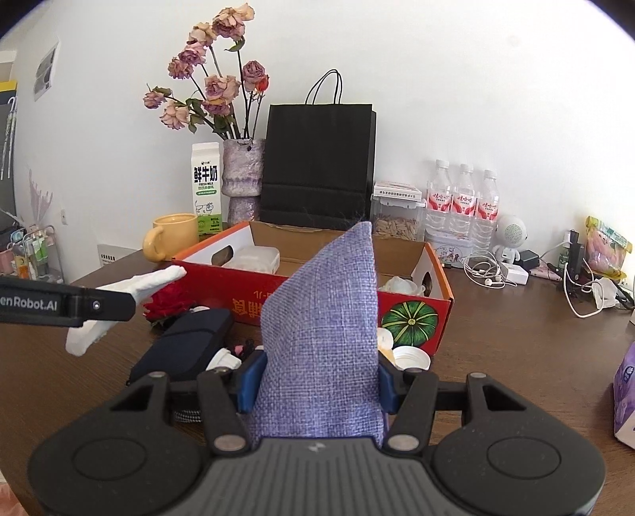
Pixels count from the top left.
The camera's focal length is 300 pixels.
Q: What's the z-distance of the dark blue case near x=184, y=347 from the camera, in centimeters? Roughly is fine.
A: 22 cm
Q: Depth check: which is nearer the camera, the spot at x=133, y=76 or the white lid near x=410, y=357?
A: The white lid near x=410, y=357
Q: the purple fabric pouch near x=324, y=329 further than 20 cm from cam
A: No
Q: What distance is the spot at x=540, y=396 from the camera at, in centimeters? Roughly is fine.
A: 23 cm
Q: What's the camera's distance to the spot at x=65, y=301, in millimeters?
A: 91 mm
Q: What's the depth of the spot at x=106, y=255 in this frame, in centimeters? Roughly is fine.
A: 111 cm
